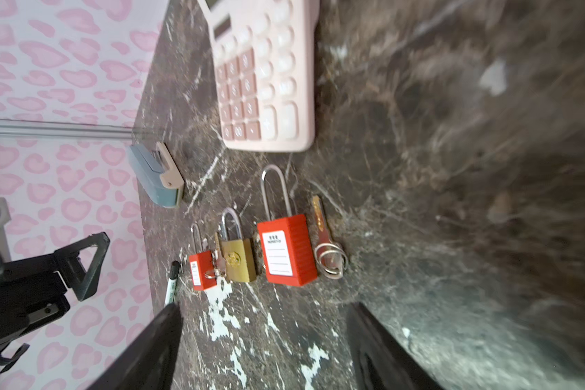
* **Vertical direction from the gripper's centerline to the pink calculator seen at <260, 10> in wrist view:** Up
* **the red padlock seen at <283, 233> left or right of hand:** Right
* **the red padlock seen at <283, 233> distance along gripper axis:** 7 centimetres
